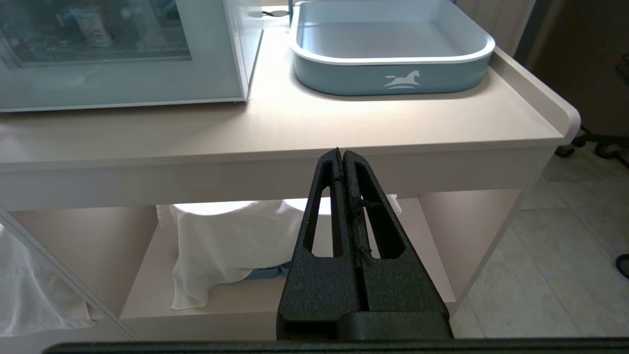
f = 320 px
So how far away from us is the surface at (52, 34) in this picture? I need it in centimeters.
About 41.5 cm.
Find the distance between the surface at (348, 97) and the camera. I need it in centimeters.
About 51.3 cm.
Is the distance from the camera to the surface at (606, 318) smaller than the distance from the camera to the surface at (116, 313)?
No.
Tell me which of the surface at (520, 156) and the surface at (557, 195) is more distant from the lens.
The surface at (557, 195).
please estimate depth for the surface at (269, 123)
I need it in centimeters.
About 46.3 cm.
